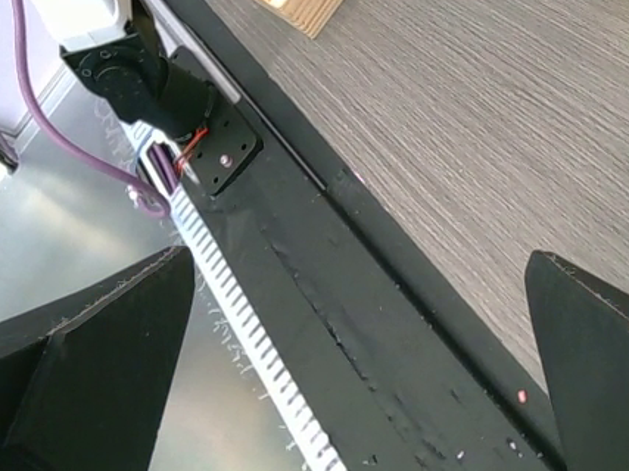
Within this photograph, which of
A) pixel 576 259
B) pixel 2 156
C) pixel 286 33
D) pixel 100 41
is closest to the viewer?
pixel 576 259

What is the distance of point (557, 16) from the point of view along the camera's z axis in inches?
14.68

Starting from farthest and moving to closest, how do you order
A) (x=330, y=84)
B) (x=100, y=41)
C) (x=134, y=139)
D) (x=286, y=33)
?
1. (x=134, y=139)
2. (x=286, y=33)
3. (x=330, y=84)
4. (x=100, y=41)

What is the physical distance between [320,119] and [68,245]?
34.3 centimetres

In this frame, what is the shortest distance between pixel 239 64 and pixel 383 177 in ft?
0.786

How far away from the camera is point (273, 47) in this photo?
54.7 cm

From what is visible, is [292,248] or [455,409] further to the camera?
[292,248]

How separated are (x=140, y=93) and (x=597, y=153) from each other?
356 mm

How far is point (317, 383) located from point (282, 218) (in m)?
0.136

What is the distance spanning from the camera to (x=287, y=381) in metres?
0.429

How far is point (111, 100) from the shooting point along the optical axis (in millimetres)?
486

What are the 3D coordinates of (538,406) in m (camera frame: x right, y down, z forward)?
(0.128, 0.099, 0.327)

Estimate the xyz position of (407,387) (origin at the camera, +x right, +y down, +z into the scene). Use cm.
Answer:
(6.0, 9.7, 37.2)

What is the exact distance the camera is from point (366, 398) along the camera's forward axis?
0.387 meters

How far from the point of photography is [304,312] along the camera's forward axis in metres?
0.437

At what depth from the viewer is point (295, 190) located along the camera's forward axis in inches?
18.77

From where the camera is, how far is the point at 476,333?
1.186ft

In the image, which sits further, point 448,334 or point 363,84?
point 363,84

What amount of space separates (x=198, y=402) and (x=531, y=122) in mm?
332

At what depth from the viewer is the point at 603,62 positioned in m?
0.345

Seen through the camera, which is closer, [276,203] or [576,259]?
[576,259]

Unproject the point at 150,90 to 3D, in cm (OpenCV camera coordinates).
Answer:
(-13.6, -12.2, 48.8)

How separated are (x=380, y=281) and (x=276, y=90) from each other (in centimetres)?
23.1
